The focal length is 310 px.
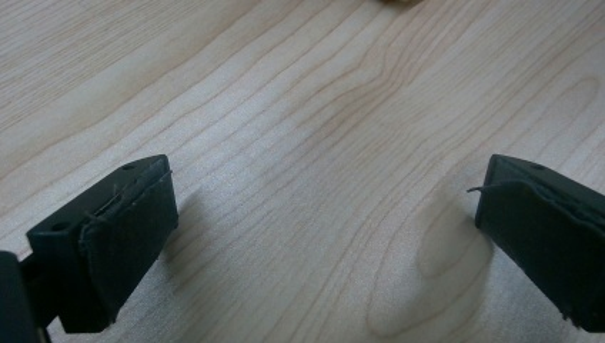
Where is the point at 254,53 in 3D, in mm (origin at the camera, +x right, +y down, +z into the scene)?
(-20, -48, 126)

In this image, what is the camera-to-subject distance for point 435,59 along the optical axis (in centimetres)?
12.5

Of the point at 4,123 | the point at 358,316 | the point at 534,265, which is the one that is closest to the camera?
the point at 534,265

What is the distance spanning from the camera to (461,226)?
0.332 ft

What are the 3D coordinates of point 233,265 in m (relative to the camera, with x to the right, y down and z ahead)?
(-0.022, 0.029, 0.097)

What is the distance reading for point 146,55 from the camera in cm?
12.6

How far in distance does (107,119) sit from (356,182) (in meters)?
0.095

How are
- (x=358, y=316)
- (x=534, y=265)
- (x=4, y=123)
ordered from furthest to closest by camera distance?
(x=4, y=123) → (x=358, y=316) → (x=534, y=265)

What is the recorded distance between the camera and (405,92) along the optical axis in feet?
0.391

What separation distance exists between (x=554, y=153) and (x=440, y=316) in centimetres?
7.2

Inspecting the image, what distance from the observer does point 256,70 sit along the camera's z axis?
123 millimetres

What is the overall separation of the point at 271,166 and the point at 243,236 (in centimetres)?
2.6

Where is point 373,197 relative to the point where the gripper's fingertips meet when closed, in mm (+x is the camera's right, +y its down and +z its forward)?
(14, 7, -7)

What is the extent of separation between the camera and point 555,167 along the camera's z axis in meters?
0.109

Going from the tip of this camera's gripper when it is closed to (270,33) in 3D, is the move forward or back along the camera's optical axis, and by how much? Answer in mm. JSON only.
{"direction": "forward", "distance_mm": 18}

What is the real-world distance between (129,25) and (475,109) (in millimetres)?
146

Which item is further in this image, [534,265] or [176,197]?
[176,197]

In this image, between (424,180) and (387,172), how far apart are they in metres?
0.013

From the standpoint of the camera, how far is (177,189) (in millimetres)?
106

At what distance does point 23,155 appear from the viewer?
4.33 inches

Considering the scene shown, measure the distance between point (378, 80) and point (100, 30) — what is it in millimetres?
119

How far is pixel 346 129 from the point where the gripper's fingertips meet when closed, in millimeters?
19

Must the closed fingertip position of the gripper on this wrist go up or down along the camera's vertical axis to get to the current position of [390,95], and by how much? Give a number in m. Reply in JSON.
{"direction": "up", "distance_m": 0.031}

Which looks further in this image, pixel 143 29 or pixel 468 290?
pixel 143 29

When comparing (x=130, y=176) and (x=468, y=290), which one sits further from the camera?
(x=468, y=290)

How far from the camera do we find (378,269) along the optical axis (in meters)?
0.097

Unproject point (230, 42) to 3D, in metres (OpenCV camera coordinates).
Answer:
(-0.030, -0.054, 0.128)
